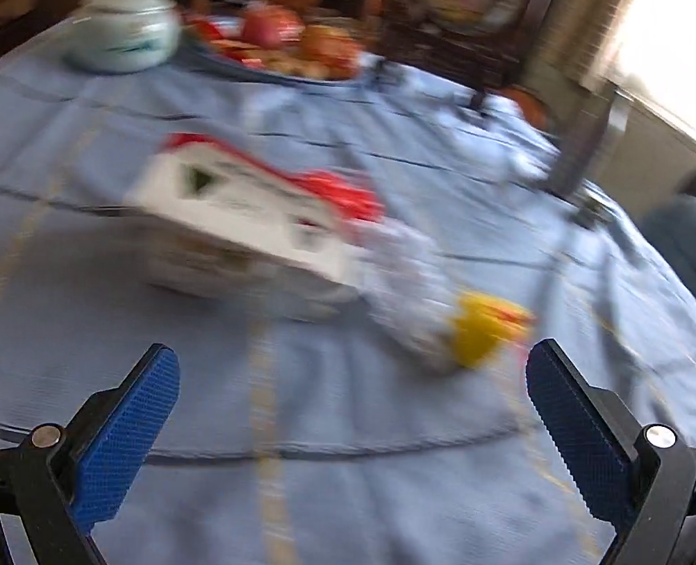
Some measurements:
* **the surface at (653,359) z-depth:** 340 mm
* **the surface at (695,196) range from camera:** 975 mm
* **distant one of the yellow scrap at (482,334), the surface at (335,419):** the yellow scrap at (482,334)
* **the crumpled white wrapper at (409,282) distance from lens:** 273 mm
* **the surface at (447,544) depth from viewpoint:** 169 mm
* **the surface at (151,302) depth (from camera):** 220 mm
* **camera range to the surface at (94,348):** 187 mm
